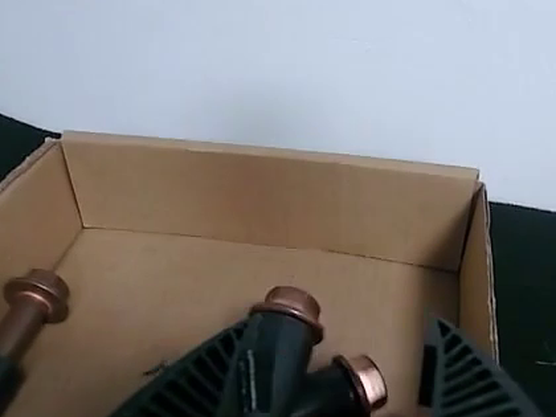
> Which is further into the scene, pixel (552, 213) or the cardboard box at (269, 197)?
pixel (552, 213)
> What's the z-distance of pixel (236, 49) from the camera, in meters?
0.246 meters
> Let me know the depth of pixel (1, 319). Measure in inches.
7.6 inches
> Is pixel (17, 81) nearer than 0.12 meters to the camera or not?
nope
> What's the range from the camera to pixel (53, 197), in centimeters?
21.7 centimeters
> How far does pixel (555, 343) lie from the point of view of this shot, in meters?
0.197 meters
